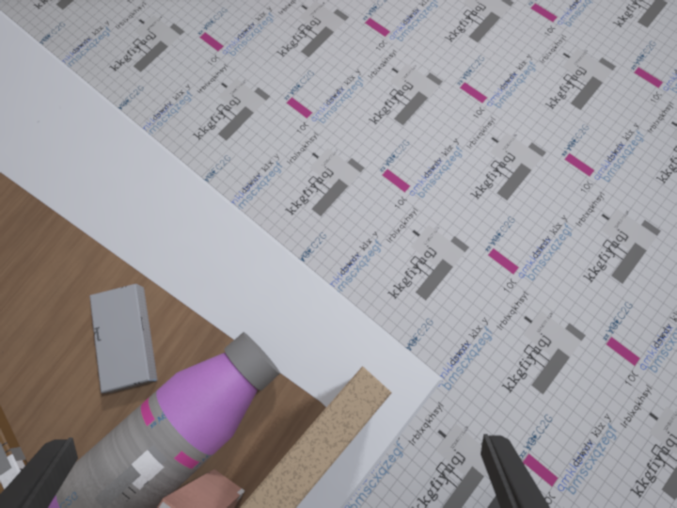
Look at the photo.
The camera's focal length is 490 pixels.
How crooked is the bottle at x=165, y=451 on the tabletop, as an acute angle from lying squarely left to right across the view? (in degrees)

43 deg

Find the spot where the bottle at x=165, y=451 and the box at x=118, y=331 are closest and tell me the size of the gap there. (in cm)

1.2 cm

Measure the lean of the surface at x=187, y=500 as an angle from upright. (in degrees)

0 deg

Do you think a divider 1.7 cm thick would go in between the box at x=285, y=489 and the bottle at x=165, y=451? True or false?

True

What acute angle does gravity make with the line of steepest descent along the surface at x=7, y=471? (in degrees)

90 deg

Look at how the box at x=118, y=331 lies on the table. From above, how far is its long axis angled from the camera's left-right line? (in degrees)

76 deg

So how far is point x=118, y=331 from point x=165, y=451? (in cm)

8.0 cm

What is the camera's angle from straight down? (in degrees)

16 deg

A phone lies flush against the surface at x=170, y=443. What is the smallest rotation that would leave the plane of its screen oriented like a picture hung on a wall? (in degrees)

73 deg

